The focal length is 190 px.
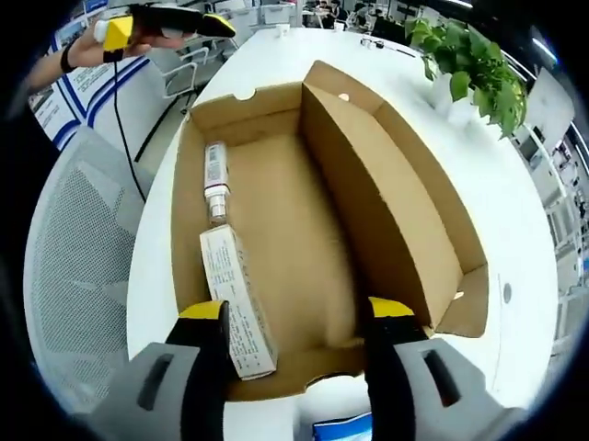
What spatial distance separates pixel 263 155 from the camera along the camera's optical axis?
0.261 metres

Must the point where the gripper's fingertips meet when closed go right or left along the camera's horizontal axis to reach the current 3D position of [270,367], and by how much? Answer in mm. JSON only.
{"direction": "left", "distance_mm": 29}

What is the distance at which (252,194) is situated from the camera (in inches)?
9.16

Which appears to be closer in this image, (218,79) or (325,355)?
(325,355)

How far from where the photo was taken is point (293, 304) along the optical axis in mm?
178

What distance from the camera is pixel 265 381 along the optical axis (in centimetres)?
9.6

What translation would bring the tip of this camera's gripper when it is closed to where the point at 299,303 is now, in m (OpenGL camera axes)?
(-0.007, -0.031, -0.051)

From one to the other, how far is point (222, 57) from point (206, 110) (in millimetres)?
2101

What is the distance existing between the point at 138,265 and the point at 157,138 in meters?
1.859

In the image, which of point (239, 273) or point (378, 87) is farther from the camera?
point (378, 87)

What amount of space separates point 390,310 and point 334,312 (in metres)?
0.101

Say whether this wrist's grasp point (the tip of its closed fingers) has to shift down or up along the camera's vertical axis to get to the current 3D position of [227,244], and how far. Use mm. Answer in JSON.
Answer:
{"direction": "up", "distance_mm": 34}

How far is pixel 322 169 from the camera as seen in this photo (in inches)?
9.32

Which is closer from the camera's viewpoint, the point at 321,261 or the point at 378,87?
the point at 321,261

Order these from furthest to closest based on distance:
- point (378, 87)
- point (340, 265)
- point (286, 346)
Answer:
point (378, 87), point (340, 265), point (286, 346)

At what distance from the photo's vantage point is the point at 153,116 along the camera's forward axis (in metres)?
1.363

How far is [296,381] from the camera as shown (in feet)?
0.291

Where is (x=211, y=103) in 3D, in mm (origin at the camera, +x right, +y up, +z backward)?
(-105, 142, -195)

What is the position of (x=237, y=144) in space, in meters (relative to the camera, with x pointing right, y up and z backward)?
(-0.085, 0.107, -0.265)

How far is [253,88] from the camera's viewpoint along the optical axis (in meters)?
0.363

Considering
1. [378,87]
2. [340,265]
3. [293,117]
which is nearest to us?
[340,265]

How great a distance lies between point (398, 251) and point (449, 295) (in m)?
0.075

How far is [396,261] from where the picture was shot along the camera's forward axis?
12.8 centimetres

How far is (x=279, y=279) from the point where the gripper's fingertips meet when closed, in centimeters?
6.8

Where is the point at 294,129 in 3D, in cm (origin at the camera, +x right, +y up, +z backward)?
(-0.2, 13.3, -27.3)

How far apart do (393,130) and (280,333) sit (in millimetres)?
312

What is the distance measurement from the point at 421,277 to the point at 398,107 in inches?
15.92
